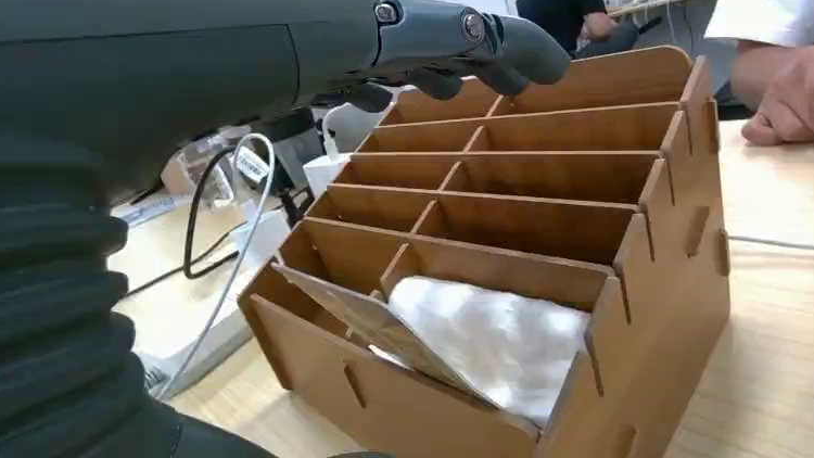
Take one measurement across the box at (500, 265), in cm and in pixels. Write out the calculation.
Physical size ≈ 25.2 cm
Edges: (249, 287), (726, 246)
Size in pixels = √((726 − 249)² + (287 − 246)²) = 479 px
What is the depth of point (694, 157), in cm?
19.0
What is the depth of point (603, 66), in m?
0.224
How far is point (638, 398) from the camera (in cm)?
16.5
